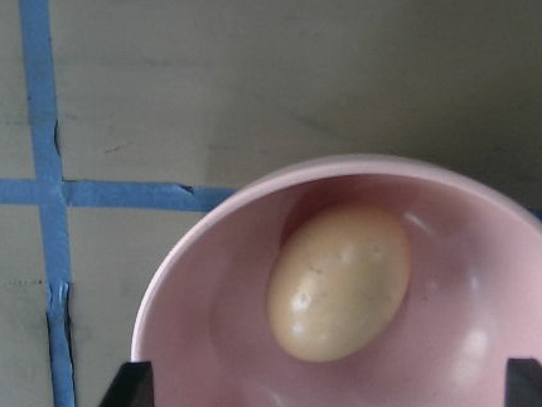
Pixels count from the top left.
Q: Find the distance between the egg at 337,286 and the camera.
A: Looks like 7.2 inches.
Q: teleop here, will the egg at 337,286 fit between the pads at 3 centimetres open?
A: No.
